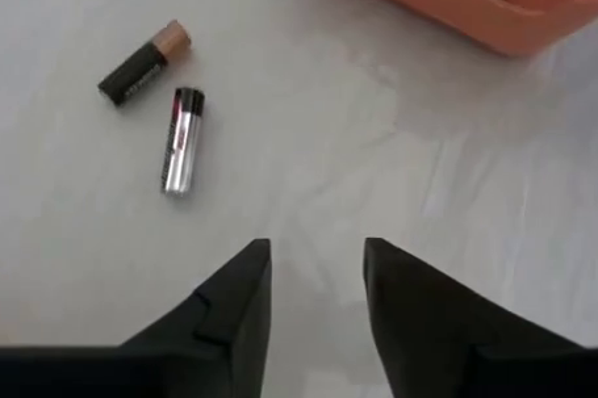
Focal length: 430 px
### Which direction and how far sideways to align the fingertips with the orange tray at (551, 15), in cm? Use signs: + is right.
+10

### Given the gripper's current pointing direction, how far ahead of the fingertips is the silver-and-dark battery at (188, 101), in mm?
93

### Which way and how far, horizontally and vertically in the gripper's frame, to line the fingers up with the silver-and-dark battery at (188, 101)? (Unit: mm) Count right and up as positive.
[-49, +25]

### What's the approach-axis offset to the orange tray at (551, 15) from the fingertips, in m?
0.09

